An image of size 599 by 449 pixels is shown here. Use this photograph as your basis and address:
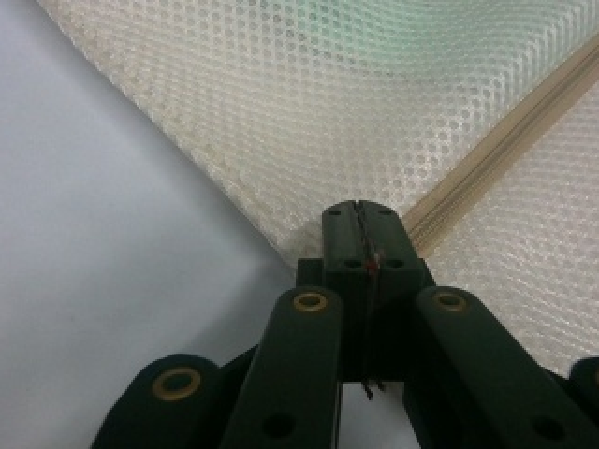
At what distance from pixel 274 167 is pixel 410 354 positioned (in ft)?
0.188

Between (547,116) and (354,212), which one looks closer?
(354,212)

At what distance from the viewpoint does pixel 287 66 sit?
126mm

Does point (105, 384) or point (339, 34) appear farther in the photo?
point (339, 34)

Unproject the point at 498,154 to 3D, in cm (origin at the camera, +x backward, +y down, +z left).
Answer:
(-12.3, -2.2, -6.2)

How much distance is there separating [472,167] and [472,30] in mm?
66

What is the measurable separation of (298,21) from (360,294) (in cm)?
10.7

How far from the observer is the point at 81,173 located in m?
0.119

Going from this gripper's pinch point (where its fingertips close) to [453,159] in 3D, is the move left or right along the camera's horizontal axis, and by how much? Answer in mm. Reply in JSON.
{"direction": "right", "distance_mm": 29}

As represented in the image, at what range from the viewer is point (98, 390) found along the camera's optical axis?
9.7cm

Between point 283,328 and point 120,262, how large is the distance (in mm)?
65

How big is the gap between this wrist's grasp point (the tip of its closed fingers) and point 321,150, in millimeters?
24

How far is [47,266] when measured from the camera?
0.354ft

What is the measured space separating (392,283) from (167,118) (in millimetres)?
90

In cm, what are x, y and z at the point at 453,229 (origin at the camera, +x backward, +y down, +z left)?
(-10.9, 0.1, -4.2)

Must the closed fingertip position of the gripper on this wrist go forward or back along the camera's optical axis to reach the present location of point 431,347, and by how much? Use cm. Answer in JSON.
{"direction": "back", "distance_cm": 4.8}

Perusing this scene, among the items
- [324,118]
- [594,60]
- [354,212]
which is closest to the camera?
[354,212]

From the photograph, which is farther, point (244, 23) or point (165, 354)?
point (244, 23)

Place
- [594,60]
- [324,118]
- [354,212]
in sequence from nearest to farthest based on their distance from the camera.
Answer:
[354,212]
[324,118]
[594,60]

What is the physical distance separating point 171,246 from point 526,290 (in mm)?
95

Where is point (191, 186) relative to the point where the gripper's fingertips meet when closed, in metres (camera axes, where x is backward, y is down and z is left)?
(-0.009, -0.013, 0.046)

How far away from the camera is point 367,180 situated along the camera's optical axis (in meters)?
0.107

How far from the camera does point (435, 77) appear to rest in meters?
0.132

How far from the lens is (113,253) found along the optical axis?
0.111 m

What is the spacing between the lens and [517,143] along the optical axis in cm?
12.8

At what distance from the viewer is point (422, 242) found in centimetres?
10.4

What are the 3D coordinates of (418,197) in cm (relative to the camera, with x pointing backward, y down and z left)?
(-10.7, -0.7, -3.2)
